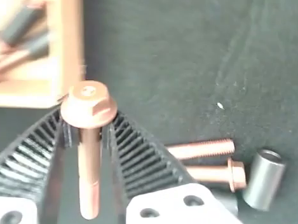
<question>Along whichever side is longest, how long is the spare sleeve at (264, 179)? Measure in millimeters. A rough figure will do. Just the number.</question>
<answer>41</answer>
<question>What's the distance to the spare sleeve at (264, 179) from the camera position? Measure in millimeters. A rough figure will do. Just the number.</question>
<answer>193</answer>
